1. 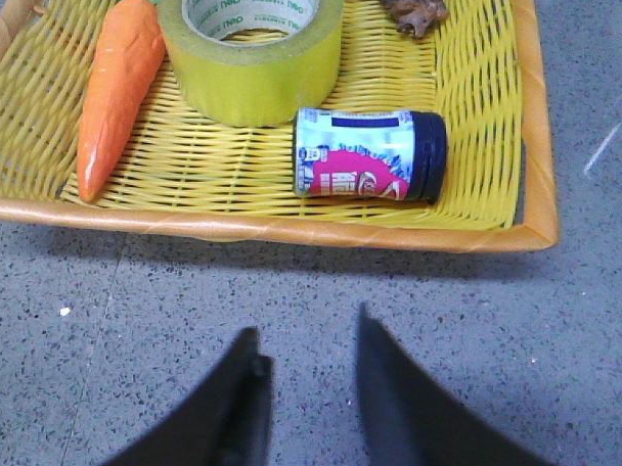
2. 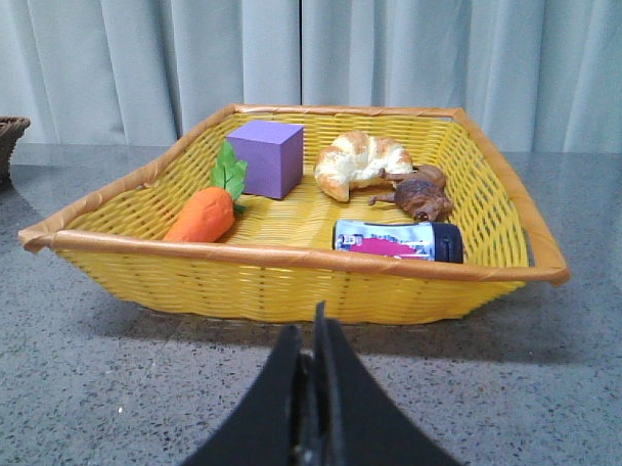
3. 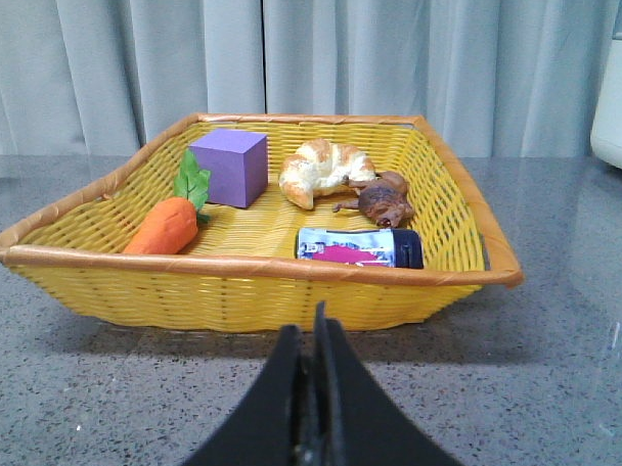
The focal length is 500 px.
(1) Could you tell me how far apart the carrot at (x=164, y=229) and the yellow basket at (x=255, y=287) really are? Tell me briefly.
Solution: Somewhere around 14.6 cm.
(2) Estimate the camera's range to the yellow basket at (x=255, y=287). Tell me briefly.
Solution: Estimated at 26.5 cm.
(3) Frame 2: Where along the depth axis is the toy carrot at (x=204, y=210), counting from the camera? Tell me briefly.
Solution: 39.7 cm from the camera.
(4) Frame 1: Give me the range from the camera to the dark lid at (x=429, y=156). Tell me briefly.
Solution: About 25.4 cm.
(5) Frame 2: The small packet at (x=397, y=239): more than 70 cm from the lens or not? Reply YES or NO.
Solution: NO.
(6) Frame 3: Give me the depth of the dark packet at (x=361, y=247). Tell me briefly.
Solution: 31.1 cm from the camera.
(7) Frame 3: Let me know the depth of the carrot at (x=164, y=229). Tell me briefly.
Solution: It's about 38.2 cm away.
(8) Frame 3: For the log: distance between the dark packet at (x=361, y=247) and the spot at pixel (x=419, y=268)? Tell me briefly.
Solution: I get 3.7 cm.
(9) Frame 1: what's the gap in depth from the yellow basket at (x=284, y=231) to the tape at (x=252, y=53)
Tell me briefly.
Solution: The gap is 6.2 cm.
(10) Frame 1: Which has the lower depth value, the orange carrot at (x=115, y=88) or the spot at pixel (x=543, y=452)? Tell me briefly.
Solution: That would be the spot at pixel (x=543, y=452).
